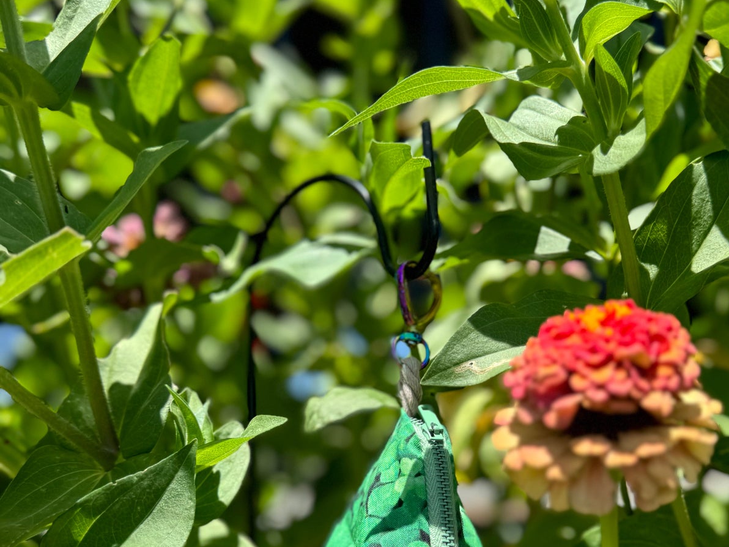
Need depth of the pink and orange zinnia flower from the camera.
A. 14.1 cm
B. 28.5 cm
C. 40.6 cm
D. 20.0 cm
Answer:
C
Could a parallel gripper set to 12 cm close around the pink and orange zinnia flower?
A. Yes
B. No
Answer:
A
